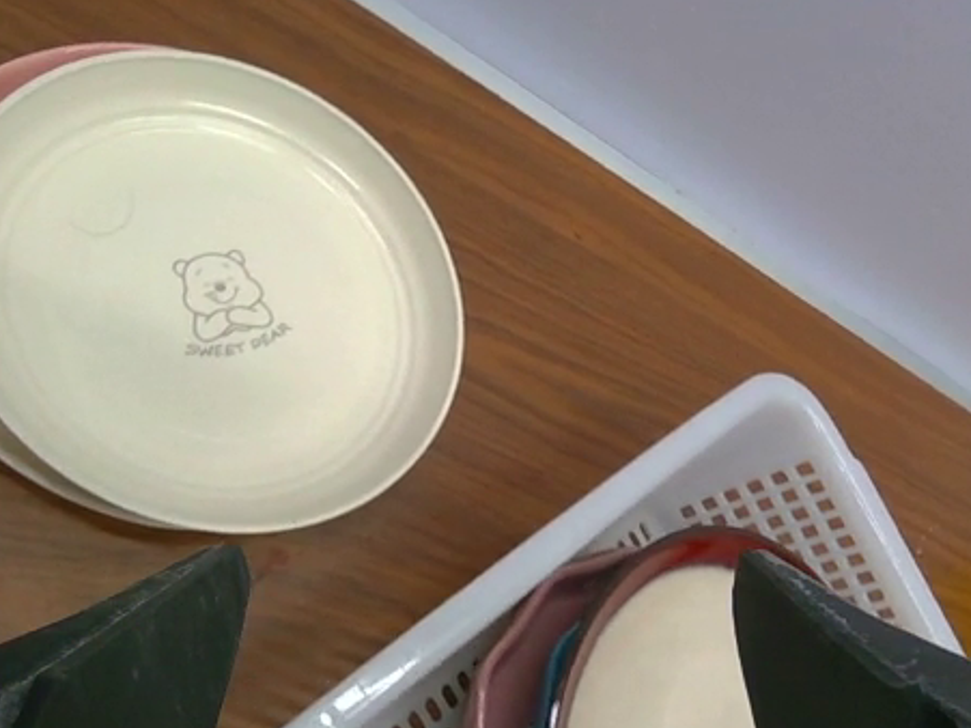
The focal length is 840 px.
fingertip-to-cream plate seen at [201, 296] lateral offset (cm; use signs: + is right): -12.4
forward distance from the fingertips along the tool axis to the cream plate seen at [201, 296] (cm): 18.6
